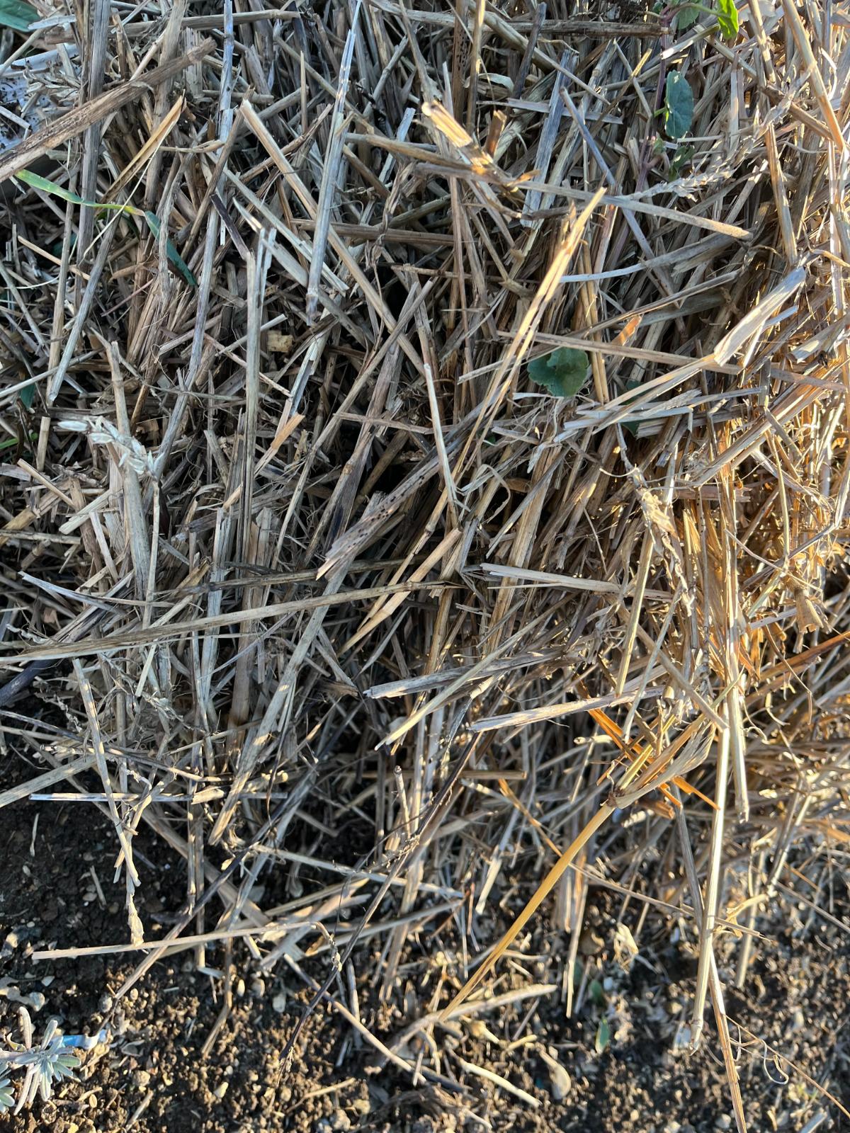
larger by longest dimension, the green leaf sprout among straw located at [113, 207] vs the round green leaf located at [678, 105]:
green leaf sprout among straw
